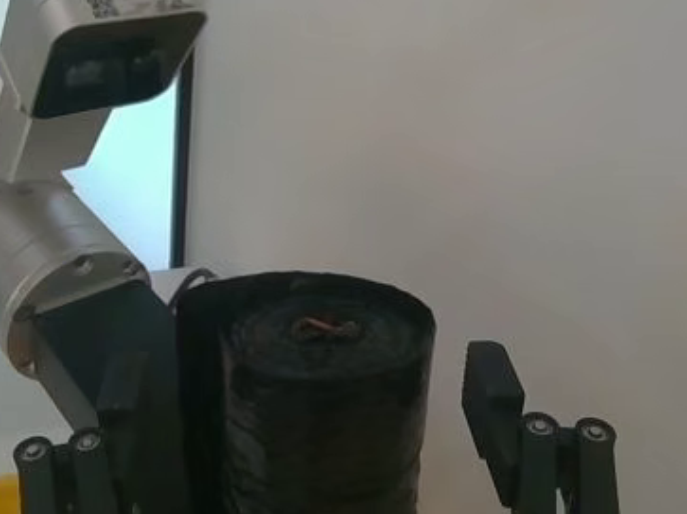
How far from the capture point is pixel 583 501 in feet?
0.433

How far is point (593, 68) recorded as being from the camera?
0.306m

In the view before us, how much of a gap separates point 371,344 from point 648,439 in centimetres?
18.4

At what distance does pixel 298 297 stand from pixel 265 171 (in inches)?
19.93

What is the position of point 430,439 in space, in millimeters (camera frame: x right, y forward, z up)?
(50, 450, -108)

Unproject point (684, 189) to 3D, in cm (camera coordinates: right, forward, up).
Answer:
(12.0, 27.3, 2.4)

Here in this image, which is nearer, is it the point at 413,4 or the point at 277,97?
the point at 413,4

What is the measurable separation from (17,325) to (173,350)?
0.055 metres

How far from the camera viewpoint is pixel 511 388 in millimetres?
157

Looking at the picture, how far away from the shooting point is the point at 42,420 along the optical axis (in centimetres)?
56.6

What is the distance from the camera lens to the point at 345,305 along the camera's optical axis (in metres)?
0.169

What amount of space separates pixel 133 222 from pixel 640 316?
80.4 centimetres

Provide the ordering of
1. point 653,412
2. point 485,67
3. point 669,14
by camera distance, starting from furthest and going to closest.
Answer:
point 485,67, point 653,412, point 669,14

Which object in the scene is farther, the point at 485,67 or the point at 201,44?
the point at 201,44

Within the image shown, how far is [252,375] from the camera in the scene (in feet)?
0.490

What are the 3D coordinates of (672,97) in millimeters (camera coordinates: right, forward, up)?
(117, 274, 58)

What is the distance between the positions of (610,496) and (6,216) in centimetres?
21.4

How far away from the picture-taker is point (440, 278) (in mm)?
424

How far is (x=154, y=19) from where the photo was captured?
17.1cm

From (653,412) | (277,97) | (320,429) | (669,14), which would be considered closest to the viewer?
(320,429)

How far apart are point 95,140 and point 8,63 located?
45 mm

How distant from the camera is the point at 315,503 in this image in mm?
153

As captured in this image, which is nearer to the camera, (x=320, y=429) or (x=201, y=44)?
(x=320, y=429)
